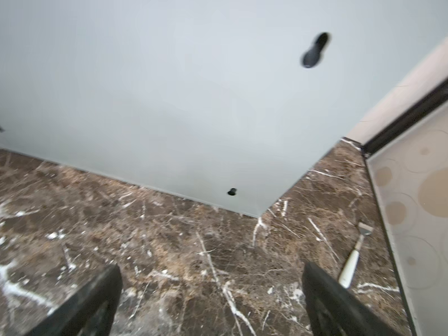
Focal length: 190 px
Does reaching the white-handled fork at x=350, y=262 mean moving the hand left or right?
Right.
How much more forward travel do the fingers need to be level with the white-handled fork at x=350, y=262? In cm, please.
Approximately 17.5 centimeters.
